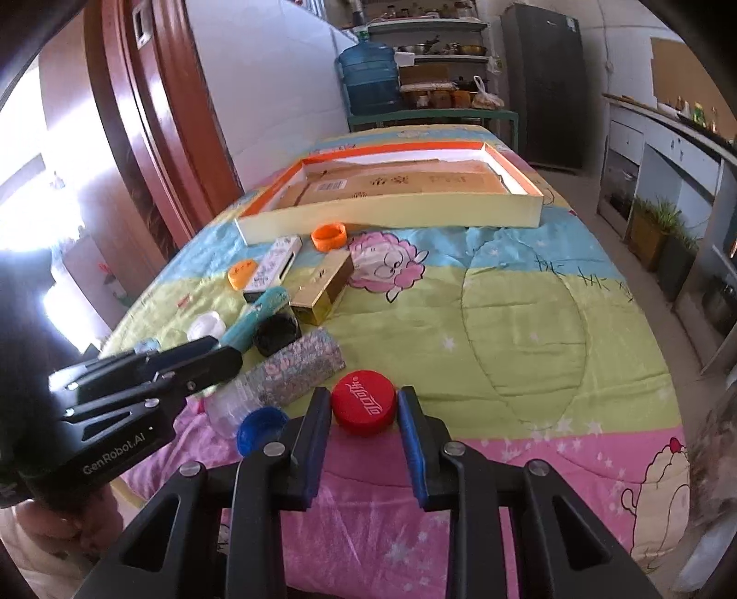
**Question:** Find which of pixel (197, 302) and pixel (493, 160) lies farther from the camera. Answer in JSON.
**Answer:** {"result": "pixel (493, 160)"}

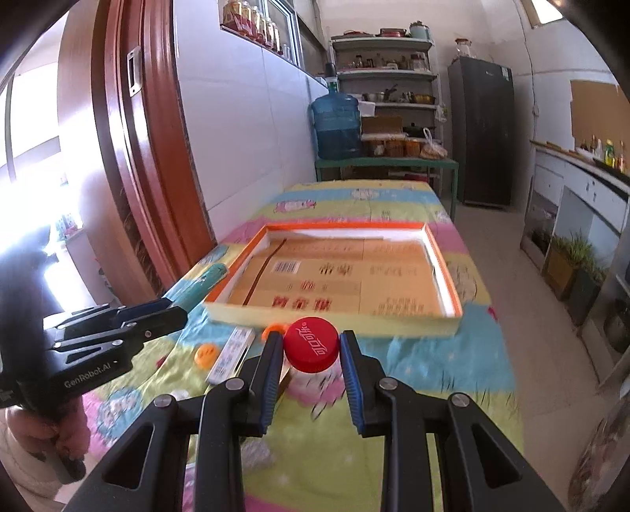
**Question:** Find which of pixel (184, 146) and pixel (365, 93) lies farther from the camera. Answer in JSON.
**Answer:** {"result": "pixel (365, 93)"}

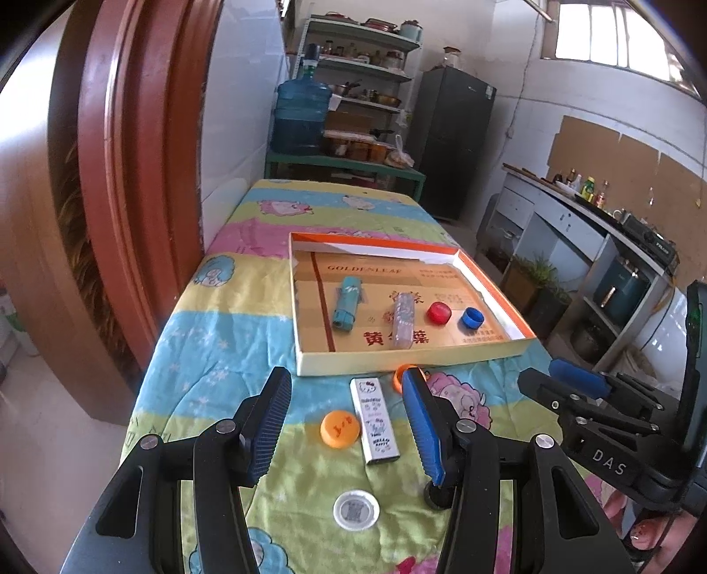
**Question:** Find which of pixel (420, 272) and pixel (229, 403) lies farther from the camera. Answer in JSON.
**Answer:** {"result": "pixel (420, 272)"}

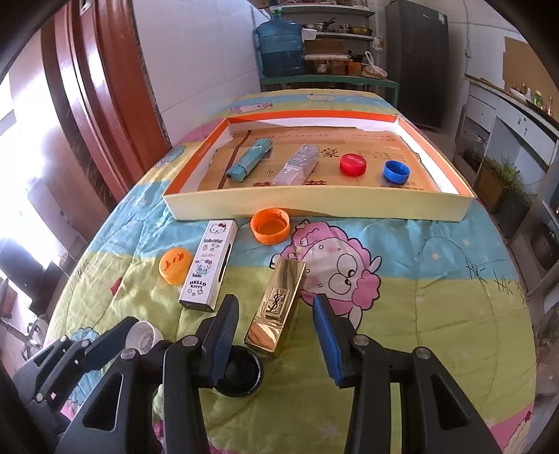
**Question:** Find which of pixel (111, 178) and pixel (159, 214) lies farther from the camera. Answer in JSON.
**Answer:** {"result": "pixel (111, 178)"}

